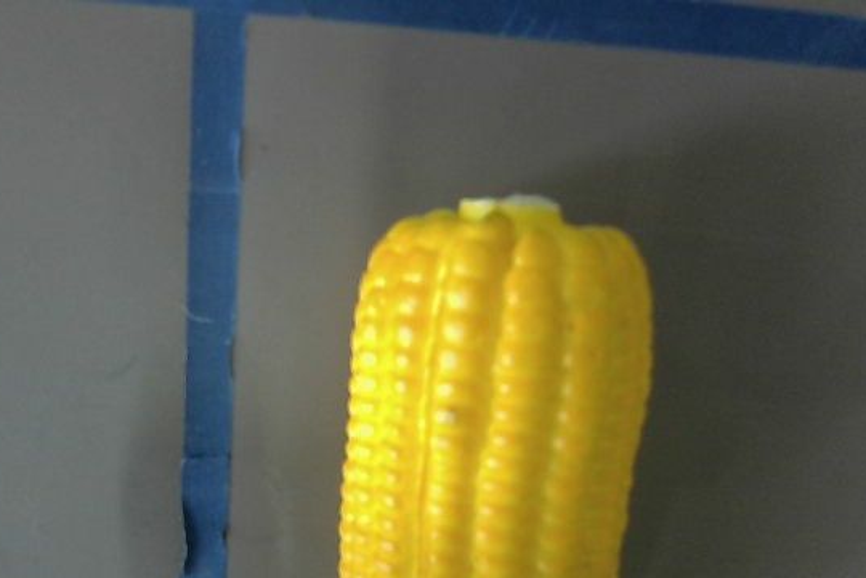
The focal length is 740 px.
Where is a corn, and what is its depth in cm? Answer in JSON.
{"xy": [501, 341], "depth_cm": 11.0}
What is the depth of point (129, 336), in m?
0.151
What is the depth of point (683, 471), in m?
0.164
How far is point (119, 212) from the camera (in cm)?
14.6
